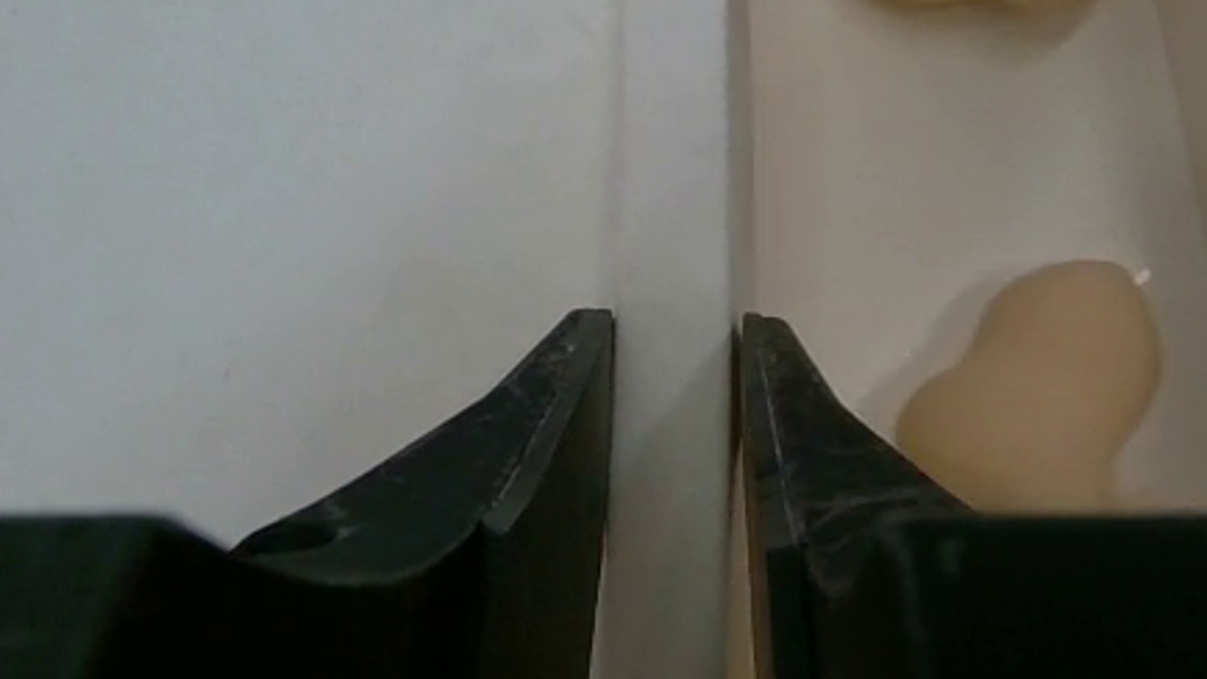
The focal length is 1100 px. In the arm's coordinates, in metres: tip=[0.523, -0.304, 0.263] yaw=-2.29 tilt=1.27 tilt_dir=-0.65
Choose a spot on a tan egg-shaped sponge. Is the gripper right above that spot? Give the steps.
Tan egg-shaped sponge: pixel (1022, 429)
Where the gripper would land: (680, 342)
Error right in the picture ≈ 0.048 m
Error up in the picture ≈ -0.003 m
Picture right, in the arm's axes = (cos(yaw), sin(yaw)) = (cos(-2.29), sin(-2.29)) = (-0.659, -0.752)
Picture up, in the arm's axes = (-sin(yaw), cos(yaw)) = (0.752, -0.659)
Move = error right × picture right + error up × picture up = 0.048 × (-0.659, -0.752) + (-0.003) × (0.752, -0.659) = (-0.034, -0.034) m
Goal = tip + move = (0.523, -0.304) + (-0.034, -0.034) = (0.489, -0.338) m
Distance to move = √((-0.034)² + (-0.034)²) = 0.048 m
Lined up (within 0.02 m)? 0.048 ≥ 0.02, so no
